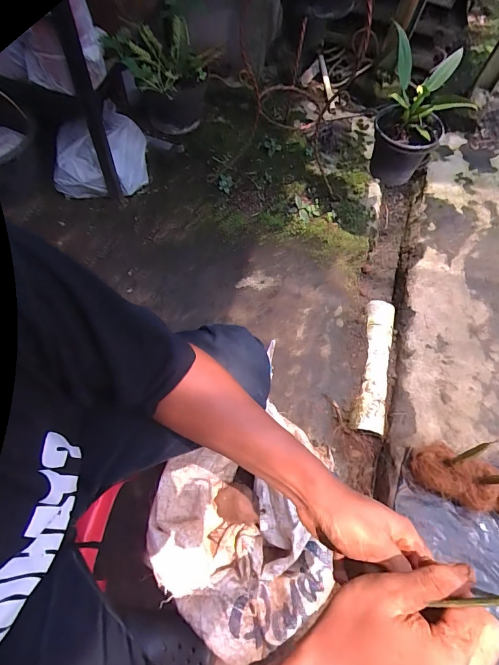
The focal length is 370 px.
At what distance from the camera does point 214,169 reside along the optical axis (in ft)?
4.185

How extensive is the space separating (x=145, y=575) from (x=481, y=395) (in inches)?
35.83

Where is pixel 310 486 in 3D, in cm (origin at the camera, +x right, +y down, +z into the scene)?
(5.9, 14.9, 35.7)

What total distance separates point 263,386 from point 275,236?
77.3 centimetres

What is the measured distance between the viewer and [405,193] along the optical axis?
142.7 cm

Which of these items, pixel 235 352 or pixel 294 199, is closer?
pixel 235 352

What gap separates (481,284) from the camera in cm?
114.1

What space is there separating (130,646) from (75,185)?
3.608ft

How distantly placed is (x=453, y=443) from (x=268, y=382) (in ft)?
2.159

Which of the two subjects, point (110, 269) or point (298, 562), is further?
point (110, 269)

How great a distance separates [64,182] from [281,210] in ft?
2.140

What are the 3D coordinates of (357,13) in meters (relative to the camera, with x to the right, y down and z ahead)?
(0.402, -1.193, 1.389)

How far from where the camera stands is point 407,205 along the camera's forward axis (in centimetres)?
139.8

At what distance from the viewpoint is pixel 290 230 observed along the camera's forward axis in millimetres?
1161

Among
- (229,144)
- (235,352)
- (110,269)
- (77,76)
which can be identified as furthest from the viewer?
(229,144)

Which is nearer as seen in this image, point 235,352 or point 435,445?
point 235,352

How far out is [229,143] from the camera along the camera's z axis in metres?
1.400

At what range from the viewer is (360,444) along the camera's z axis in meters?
0.969

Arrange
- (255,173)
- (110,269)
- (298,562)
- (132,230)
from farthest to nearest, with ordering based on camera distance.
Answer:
(255,173) → (132,230) → (110,269) → (298,562)

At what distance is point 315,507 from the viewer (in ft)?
1.140

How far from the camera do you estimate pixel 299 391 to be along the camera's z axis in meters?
0.934

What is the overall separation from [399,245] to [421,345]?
423 mm

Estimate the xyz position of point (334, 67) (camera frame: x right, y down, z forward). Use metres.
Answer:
(0.359, -1.122, 1.570)
